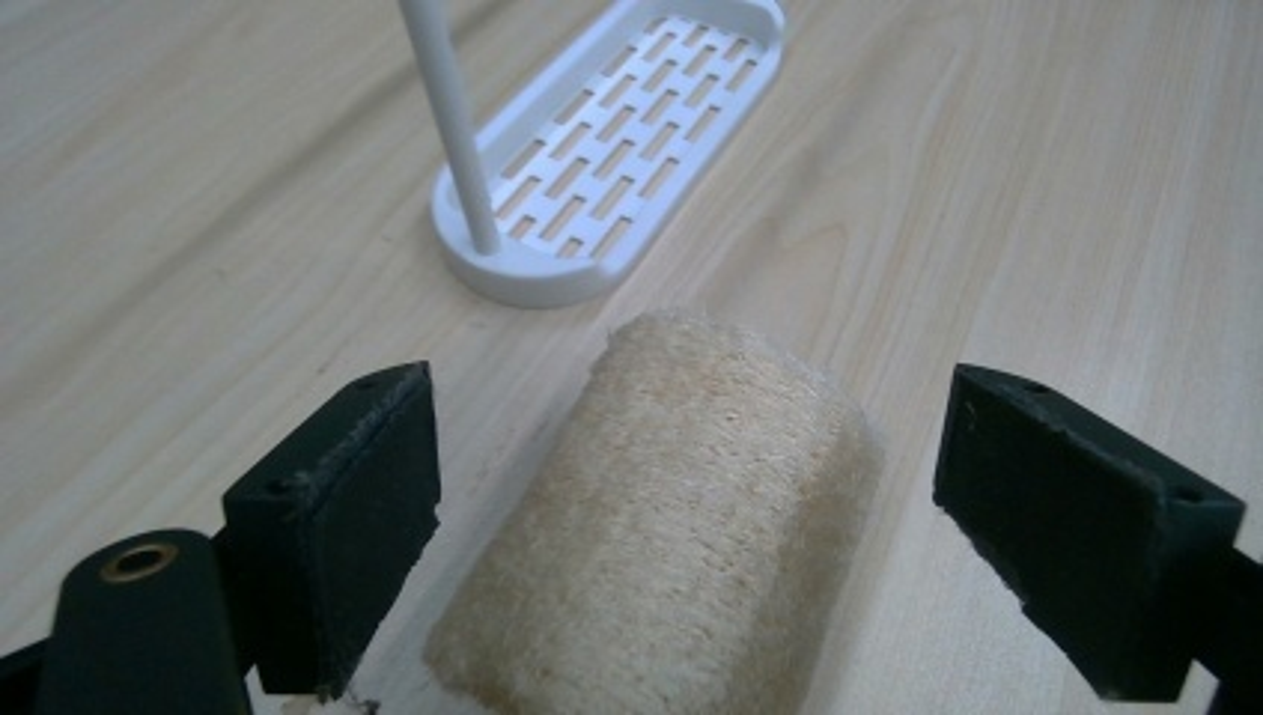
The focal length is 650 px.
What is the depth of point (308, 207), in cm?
21.5
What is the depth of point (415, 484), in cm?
8.6
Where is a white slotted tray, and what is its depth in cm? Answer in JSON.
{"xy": [597, 147], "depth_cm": 22.6}
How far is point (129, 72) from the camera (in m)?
0.250
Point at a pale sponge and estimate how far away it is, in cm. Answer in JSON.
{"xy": [647, 597], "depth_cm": 9.6}
